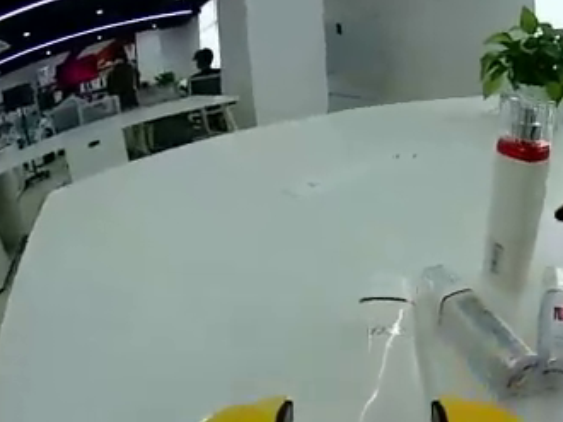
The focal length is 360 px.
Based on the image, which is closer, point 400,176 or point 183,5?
point 400,176

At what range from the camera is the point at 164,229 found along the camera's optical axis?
48.2cm

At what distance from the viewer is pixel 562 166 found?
0.53m

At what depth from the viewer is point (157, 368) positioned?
0.25 metres

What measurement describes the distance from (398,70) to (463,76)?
2.068ft

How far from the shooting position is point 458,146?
2.247 feet

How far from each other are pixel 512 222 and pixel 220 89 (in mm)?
3412

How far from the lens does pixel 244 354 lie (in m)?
0.25

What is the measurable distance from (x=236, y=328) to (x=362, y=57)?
3216mm

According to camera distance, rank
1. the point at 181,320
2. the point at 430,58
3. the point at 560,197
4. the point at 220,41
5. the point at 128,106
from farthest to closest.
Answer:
the point at 128,106 > the point at 220,41 > the point at 430,58 > the point at 560,197 > the point at 181,320

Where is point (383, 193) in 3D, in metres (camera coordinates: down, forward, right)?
(-0.025, 0.490, 0.141)

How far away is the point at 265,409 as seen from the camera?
0.09 metres

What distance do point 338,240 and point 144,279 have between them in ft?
0.72

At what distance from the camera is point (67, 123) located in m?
3.00

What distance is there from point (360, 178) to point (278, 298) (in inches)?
12.23

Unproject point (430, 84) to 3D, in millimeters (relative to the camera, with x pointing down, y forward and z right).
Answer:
(-1000, 2492, 1109)

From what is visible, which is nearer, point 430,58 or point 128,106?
point 430,58

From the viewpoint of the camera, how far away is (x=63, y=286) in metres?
0.38

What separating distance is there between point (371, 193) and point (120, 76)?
3671mm

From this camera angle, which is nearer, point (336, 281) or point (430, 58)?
point (336, 281)

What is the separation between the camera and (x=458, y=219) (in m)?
0.39

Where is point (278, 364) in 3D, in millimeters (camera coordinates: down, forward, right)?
(108, 240, -5)

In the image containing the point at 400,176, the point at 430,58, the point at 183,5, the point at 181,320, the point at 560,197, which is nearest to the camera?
the point at 181,320
